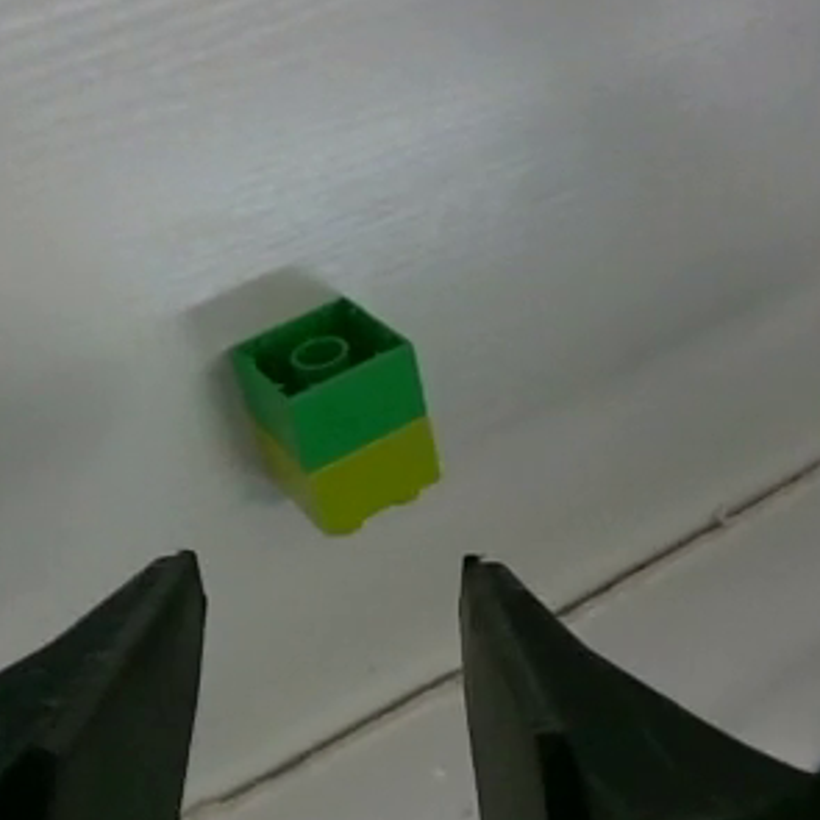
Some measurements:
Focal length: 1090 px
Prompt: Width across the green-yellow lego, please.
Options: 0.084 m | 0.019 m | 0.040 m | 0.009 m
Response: 0.040 m

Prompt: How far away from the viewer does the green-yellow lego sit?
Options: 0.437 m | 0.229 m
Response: 0.229 m

